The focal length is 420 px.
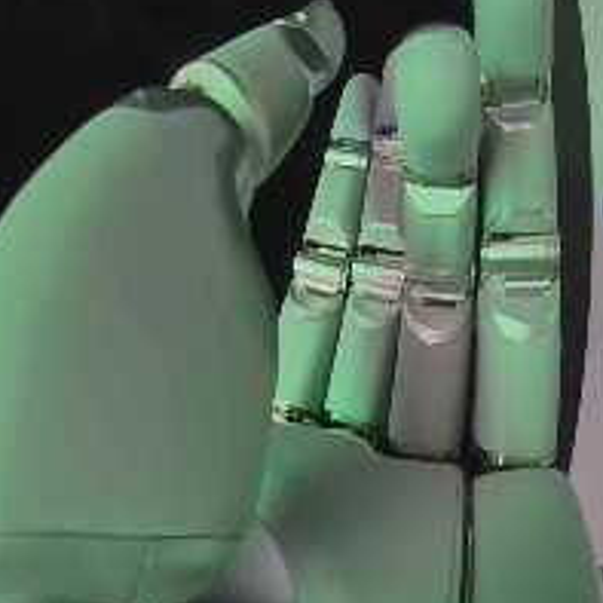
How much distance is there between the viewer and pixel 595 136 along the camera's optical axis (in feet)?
0.873

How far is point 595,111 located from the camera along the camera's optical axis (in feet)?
0.878

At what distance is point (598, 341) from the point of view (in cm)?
23.5

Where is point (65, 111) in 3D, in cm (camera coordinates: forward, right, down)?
(60.9, -40.4, -24.9)

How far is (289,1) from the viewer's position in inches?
26.34

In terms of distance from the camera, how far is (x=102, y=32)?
2.079ft

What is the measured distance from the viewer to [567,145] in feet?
1.012

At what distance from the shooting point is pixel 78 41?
627 mm

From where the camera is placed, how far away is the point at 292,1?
2.195ft

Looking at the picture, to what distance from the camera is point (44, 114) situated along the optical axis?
60.5cm
